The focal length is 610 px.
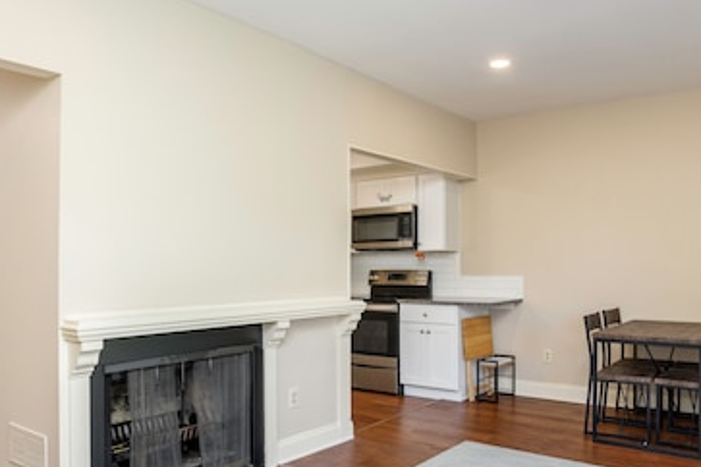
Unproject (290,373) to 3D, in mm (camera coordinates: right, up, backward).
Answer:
(-362, -863, -3734)

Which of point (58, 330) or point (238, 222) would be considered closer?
point (58, 330)

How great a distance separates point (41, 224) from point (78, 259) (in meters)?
0.25

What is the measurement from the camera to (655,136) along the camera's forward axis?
190 inches

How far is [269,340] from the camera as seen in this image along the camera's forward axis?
353 cm

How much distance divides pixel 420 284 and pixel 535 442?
2.23 meters

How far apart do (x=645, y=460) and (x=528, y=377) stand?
1804 millimetres

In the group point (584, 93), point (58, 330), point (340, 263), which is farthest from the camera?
point (584, 93)

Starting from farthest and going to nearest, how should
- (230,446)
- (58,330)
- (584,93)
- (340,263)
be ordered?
(584,93) > (340,263) > (230,446) > (58,330)

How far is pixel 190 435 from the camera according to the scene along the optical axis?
3213 mm

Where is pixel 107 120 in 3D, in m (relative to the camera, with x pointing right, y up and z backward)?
(-1.09, 0.50, -2.84)

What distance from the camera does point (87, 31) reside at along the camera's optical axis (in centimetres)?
280

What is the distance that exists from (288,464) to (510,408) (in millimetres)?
2154

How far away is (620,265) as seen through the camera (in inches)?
195

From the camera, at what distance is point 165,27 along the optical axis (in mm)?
3108

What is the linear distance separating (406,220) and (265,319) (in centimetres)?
255

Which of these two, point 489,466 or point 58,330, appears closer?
point 58,330

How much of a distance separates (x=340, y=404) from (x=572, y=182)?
2.79 meters

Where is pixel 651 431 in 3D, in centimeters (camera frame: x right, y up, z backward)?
(208, -137, -408)

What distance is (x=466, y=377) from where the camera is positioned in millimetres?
5287

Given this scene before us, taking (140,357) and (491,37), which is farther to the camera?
(491,37)

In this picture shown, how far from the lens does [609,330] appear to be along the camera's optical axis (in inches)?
161

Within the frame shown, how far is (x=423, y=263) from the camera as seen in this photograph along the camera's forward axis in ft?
19.8
